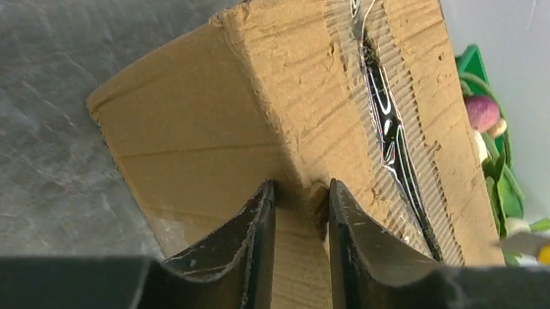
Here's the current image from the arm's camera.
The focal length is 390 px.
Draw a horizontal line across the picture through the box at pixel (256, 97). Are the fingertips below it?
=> Yes.
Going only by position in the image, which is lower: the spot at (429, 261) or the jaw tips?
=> The spot at (429, 261).
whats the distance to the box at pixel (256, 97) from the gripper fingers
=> 4.3 cm.
